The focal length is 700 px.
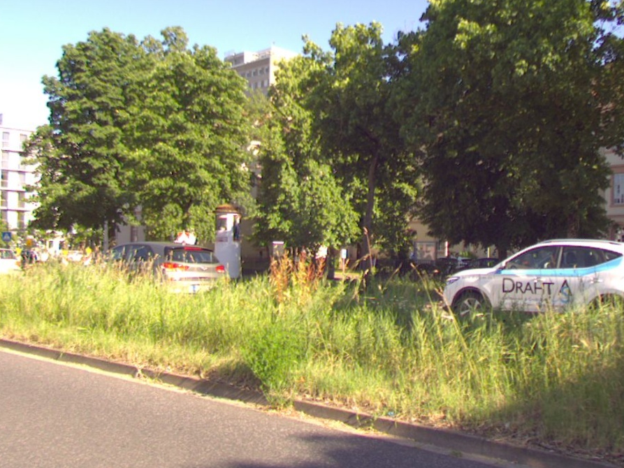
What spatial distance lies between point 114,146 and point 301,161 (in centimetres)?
1732

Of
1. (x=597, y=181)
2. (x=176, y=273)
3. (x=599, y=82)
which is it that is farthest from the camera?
(x=599, y=82)

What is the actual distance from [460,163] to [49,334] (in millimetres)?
27493

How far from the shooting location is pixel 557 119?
23.6 metres

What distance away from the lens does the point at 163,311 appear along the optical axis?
857 centimetres

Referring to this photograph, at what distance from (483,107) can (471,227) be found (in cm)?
746

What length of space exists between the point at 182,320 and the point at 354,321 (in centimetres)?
280

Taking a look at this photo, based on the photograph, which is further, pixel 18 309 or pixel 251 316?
pixel 18 309

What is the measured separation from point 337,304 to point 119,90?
1768 inches

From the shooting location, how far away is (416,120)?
22.5 metres

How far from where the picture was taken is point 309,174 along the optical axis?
5781 centimetres

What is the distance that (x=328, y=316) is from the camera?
763 cm

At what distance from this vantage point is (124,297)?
1000cm

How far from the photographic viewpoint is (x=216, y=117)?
37.5 metres

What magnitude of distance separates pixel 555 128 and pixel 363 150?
10.1 meters

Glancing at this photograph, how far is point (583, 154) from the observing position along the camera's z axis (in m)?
21.8

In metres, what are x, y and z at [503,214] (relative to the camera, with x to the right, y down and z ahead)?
(8.88, -0.89, 31.91)

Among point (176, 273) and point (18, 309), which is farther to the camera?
point (176, 273)

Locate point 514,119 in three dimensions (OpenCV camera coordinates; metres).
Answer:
(6.74, -3.72, 22.91)

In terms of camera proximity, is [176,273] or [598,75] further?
[598,75]

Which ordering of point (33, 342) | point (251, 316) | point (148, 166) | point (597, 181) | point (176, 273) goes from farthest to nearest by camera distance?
point (148, 166) → point (597, 181) → point (176, 273) → point (33, 342) → point (251, 316)

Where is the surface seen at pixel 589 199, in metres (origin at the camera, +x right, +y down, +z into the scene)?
(8.92, -1.08, 22.06)

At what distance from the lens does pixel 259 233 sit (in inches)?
2349
